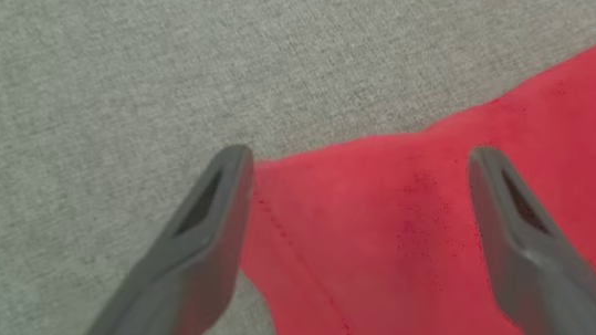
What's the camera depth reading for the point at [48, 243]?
14.0 centimetres
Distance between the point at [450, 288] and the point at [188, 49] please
10.1 centimetres
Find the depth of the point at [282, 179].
14.7 centimetres
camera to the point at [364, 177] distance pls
14.8 centimetres
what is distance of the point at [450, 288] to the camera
14.0 centimetres
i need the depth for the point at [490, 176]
9.6 centimetres
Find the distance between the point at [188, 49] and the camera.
16.4 centimetres
